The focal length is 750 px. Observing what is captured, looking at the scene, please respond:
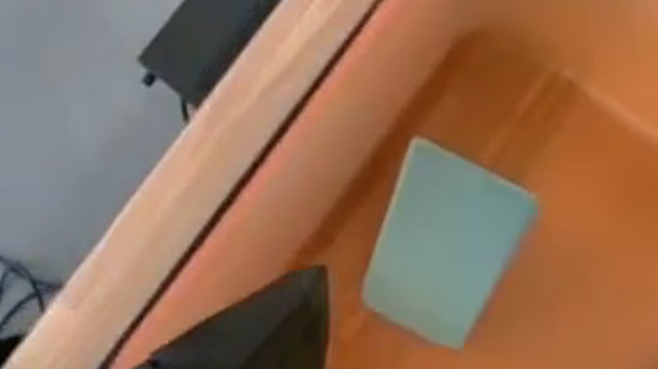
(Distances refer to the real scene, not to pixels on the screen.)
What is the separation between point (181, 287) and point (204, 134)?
6.9 centimetres

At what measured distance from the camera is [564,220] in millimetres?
185

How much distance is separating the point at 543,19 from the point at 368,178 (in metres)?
0.06

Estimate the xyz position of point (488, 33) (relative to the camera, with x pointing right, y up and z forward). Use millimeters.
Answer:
(41, 38, 186)

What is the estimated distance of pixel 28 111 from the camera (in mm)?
1196

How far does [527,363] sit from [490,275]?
0.116 feet

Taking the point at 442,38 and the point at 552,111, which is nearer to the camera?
the point at 442,38

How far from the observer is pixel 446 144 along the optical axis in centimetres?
19.2

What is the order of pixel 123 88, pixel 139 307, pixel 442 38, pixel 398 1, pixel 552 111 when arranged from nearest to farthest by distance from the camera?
pixel 398 1 → pixel 442 38 → pixel 552 111 → pixel 139 307 → pixel 123 88

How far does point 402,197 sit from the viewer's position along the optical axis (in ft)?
0.52

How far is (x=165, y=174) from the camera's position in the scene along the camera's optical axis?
211 millimetres

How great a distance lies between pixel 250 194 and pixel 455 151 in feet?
0.22

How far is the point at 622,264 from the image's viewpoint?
18.1 centimetres

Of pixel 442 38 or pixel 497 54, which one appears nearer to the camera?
pixel 442 38

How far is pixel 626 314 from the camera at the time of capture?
0.18 meters

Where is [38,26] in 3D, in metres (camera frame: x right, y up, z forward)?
(-0.429, 0.238, 1.202)

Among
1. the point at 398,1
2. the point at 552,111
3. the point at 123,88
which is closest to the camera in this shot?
the point at 398,1

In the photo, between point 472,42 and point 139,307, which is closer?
point 472,42

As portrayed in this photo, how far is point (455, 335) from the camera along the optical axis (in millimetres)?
183

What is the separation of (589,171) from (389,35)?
7.5 cm

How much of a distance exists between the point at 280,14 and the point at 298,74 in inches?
0.70

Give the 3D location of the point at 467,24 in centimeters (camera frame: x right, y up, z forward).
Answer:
(3.3, 3.8, 17.4)

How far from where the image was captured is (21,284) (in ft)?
3.85
